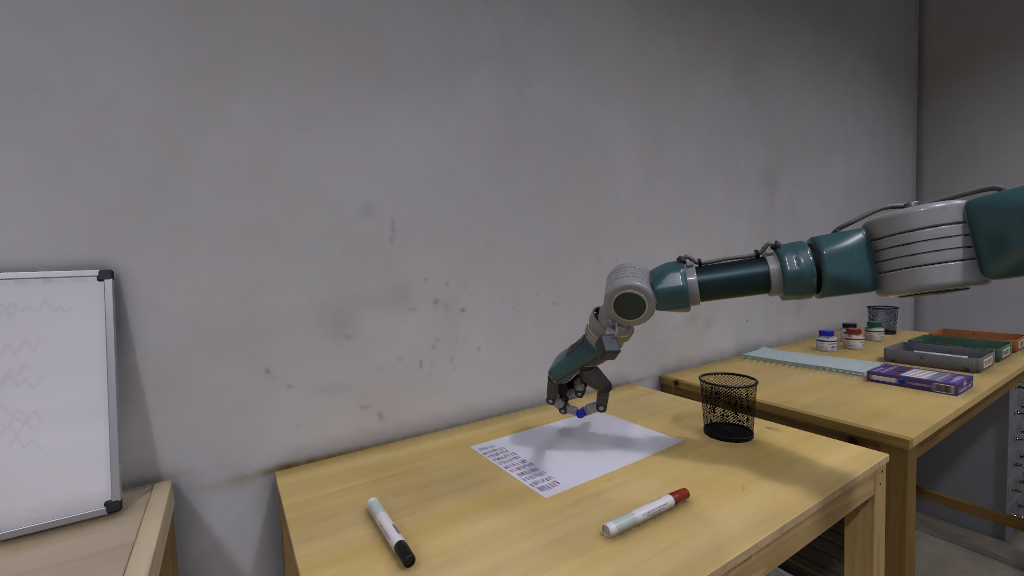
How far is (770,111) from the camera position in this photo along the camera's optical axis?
4.698 feet

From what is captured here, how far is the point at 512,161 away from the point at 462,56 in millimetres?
214

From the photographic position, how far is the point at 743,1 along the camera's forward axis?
1.335 metres

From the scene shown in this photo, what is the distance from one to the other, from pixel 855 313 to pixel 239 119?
2161 mm

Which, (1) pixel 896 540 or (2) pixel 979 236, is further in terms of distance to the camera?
(1) pixel 896 540

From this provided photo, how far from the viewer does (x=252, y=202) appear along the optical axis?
2.205 feet

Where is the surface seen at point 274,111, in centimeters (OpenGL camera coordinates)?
(-36.2, 26.9, -68.4)

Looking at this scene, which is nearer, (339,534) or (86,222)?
(339,534)

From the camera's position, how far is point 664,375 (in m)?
1.180

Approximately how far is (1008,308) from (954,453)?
2.358 feet

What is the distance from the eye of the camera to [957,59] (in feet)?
6.532

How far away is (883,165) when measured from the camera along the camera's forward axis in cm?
192.4

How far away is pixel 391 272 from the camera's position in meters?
0.789

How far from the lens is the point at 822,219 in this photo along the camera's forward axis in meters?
1.642

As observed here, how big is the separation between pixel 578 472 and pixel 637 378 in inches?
20.71

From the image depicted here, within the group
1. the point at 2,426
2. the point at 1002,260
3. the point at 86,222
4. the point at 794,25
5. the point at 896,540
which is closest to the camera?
the point at 1002,260

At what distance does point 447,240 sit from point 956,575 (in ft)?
6.431

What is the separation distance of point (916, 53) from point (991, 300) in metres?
1.171

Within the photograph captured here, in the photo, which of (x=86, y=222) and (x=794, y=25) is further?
(x=794, y=25)

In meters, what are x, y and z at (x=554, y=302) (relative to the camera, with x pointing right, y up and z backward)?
(0.093, -0.032, -0.986)

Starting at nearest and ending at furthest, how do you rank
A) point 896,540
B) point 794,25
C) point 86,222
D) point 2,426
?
point 2,426
point 86,222
point 896,540
point 794,25

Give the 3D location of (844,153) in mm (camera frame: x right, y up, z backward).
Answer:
(1275, 516, -1722)

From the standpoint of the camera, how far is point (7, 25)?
1.745 feet
